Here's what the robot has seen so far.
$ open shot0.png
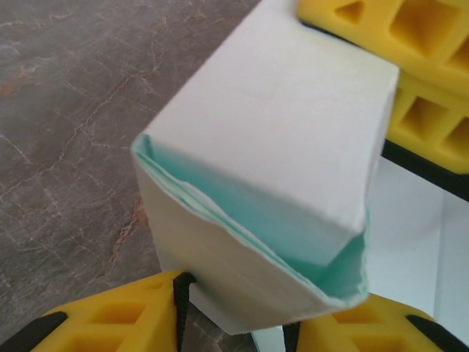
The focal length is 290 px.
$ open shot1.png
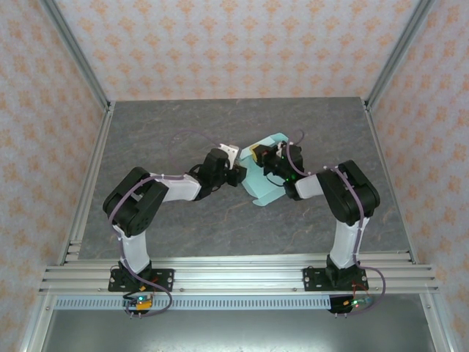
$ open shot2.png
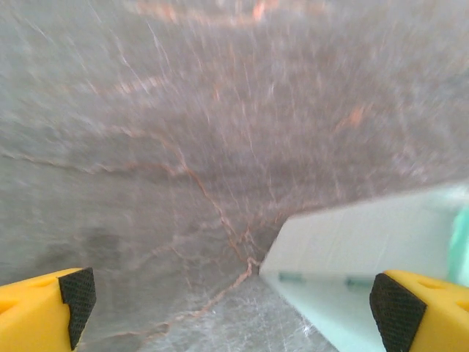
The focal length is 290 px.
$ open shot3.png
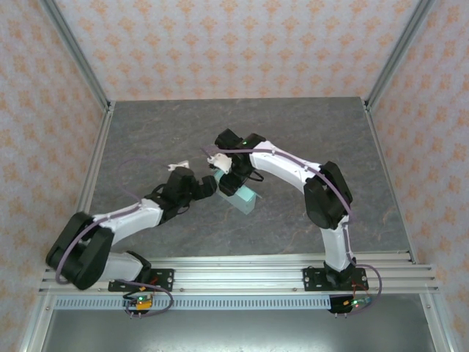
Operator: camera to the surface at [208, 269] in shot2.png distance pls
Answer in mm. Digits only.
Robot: 154
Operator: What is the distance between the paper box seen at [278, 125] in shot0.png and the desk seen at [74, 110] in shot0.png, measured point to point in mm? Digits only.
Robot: 145
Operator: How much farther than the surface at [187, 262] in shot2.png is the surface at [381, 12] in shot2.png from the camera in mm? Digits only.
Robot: 143
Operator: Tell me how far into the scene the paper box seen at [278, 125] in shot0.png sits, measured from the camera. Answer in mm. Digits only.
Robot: 53
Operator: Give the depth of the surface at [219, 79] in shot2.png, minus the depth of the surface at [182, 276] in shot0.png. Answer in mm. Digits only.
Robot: 100
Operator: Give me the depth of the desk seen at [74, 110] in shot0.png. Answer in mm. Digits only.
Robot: 159
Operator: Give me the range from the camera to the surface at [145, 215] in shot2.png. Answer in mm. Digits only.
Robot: 146
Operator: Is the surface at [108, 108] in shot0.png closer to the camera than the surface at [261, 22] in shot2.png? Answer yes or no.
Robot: Yes
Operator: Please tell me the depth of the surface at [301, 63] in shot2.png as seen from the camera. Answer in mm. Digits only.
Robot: 223
